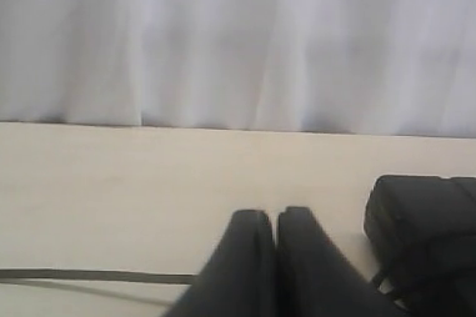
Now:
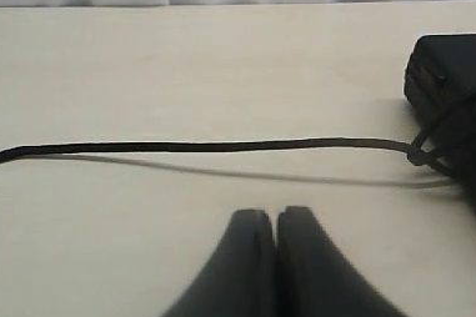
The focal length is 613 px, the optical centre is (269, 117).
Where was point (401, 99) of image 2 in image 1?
[361, 234]
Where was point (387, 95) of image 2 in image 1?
[348, 228]
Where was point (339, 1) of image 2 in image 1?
[305, 131]
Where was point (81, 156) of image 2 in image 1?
[38, 282]
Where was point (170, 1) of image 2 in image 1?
[143, 123]
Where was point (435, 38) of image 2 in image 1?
[394, 178]
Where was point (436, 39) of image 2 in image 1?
[395, 179]
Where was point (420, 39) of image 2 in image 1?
[379, 178]
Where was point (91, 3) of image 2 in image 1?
[66, 120]
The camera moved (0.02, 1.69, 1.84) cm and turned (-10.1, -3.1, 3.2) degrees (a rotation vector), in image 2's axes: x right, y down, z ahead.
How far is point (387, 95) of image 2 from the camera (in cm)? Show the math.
In image 1: (348, 228)
Lens distortion: small
Without the rotation = (348, 228) rotated by (10.1, 3.1, -3.2) degrees = (384, 114)
Parallax in y = 114 - 95 = 19 px
Pixels from centre = 114 - 117 = -3 px
Depth = (focal length * move down - pixels from centre * move ahead) / parallax = (613 * 1.69 - (-3) * 1.84) / 19 = (1035.97 - (-5.52)) / 19 = 1041.49 / 19 = 54.8 cm
